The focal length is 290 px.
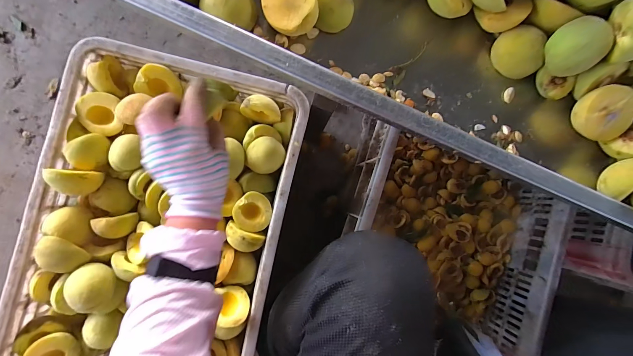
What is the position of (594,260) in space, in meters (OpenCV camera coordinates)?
(0.529, 0.156, 0.554)

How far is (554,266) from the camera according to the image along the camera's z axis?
50.6 cm

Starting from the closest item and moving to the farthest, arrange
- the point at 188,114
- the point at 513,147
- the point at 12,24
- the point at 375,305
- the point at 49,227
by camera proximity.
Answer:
1. the point at 375,305
2. the point at 188,114
3. the point at 513,147
4. the point at 49,227
5. the point at 12,24

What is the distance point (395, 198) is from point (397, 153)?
95 millimetres

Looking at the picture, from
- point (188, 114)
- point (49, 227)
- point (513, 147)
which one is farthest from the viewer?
point (49, 227)

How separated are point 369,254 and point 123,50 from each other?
463mm

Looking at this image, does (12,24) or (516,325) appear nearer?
(516,325)

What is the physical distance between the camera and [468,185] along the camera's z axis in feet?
2.01

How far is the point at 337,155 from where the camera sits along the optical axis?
0.74 metres

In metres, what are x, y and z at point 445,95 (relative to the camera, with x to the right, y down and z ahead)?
(0.161, -0.104, 0.364)

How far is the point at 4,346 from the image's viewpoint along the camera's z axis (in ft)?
1.34

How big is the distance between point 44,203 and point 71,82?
18.2 centimetres

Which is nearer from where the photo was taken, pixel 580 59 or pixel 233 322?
pixel 580 59

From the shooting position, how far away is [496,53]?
0.37m

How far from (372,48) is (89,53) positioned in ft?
1.39

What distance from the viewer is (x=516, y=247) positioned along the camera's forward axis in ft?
1.91

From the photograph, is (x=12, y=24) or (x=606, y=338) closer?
(x=606, y=338)

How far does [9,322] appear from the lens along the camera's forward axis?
1.347 feet

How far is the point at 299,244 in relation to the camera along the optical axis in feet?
2.19

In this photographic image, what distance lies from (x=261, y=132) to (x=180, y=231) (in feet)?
0.69

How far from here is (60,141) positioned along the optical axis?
428 mm

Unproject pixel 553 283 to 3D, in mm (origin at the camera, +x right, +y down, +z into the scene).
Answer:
(412, 184, 506)

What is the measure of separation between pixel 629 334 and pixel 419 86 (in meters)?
0.46
